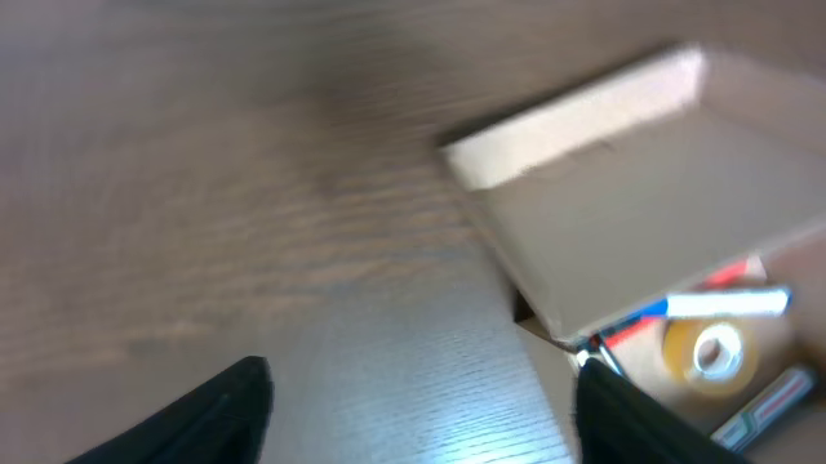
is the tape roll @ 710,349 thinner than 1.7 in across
no
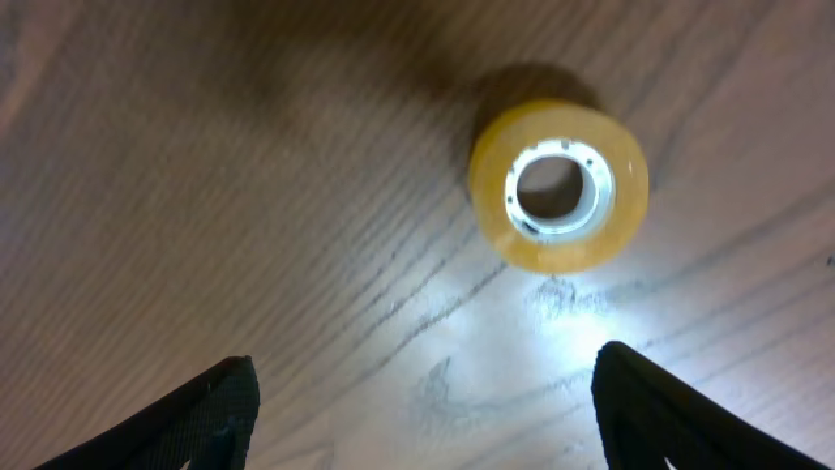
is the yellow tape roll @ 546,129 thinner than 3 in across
yes
